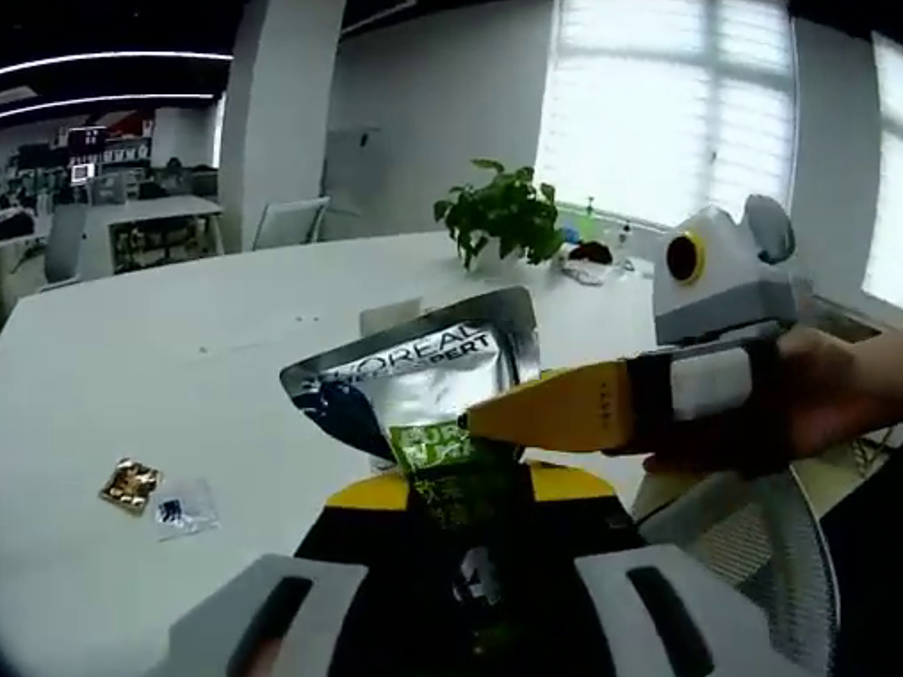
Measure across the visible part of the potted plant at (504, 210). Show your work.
Actual size ≈ 36.7 cm
Opposite edges: (435, 216), (556, 207)
Apparent size = √((556 − 435)² + (216 − 207)²) = 121 px
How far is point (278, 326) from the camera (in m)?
0.62
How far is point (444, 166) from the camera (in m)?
2.96
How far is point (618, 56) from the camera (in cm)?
205.2
